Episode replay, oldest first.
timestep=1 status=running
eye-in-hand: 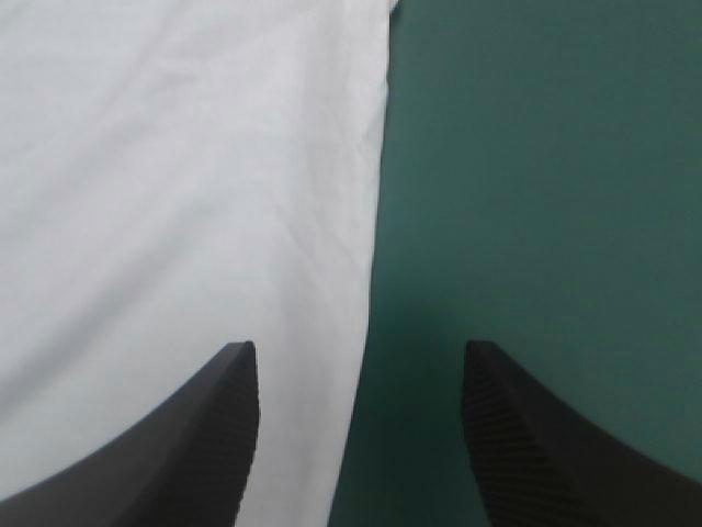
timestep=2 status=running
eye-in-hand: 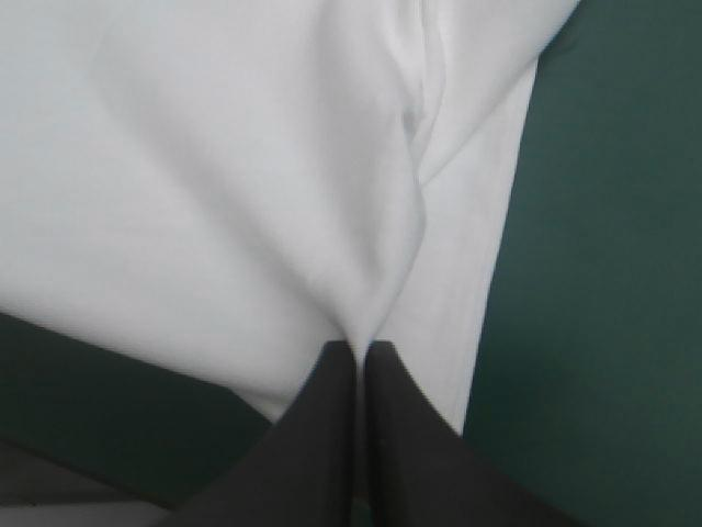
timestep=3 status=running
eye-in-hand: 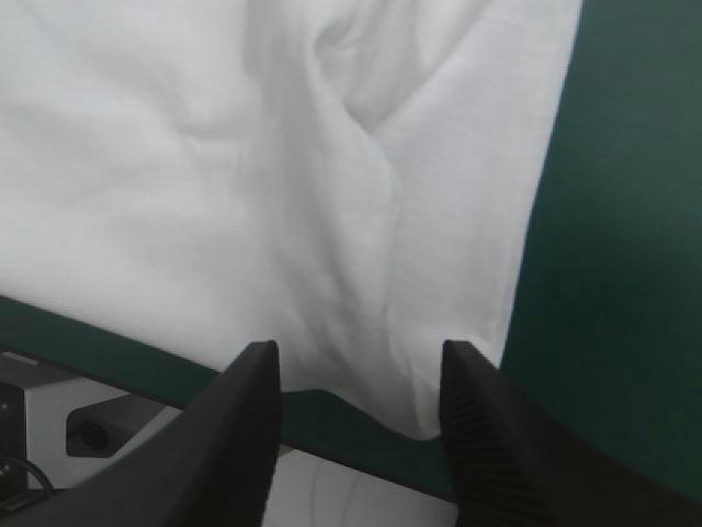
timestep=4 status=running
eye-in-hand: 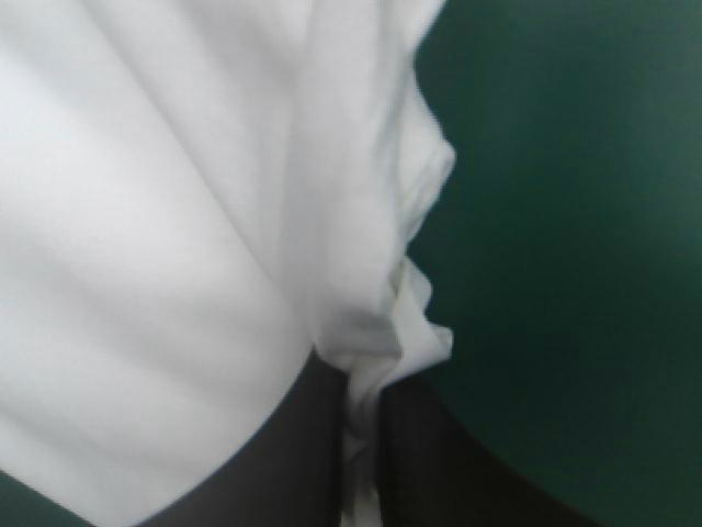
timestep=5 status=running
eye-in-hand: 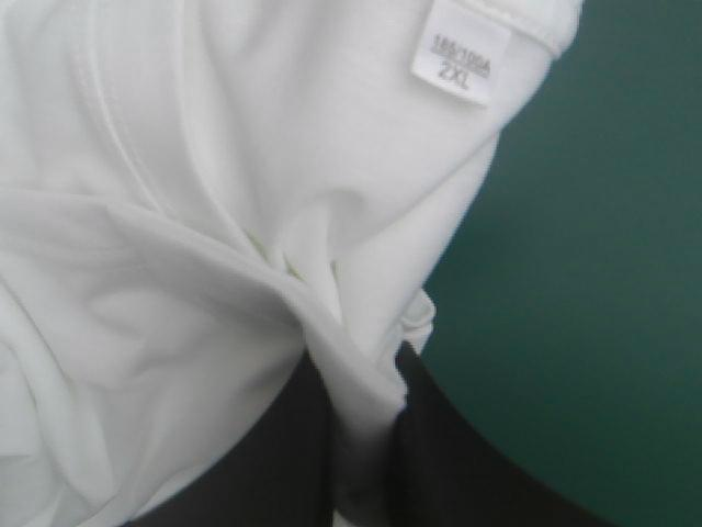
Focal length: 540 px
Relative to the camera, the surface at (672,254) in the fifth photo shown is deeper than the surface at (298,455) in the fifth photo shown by 3.7 inches.
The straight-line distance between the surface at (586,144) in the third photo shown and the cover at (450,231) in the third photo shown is 1.4 inches.
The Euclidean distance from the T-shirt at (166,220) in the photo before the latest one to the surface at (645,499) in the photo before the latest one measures 5.0 inches.
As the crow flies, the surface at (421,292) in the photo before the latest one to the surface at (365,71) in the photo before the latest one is 1.9 inches.
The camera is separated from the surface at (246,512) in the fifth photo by 2.4 inches.
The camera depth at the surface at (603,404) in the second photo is 7.0 inches.
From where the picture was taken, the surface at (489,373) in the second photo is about 7.3 inches away.
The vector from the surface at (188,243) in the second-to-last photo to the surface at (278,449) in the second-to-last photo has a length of 2.8 inches.
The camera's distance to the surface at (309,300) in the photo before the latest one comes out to 4.9 inches.
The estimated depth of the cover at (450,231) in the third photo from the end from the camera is 5.3 inches.
